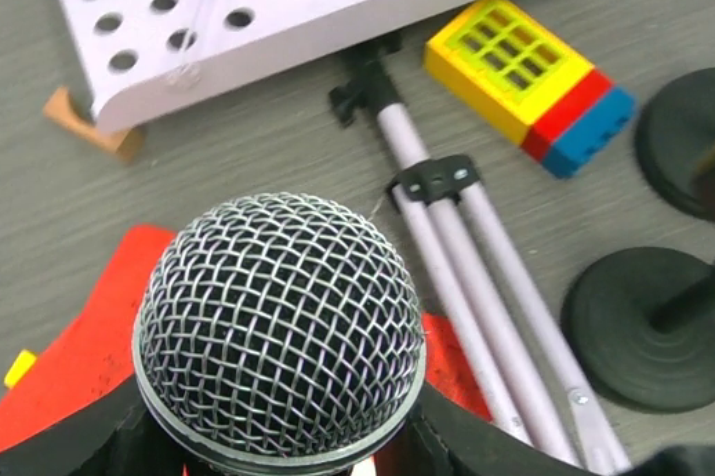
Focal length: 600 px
**Question:** Is the yellow block located at (497, 58) wider than a width of 3.9 cm? Answer yes or no.
**Answer:** yes

**Question:** With the round-based mic holder located at (656, 323) as reference, answer right or left: where is the yellow block located at (497, 58) in the image?
**Answer:** left

**Question:** As the frame is displayed, does the yellow block located at (497, 58) sit down or up from the round-based mic holder located at (656, 323)?
**Answer:** up

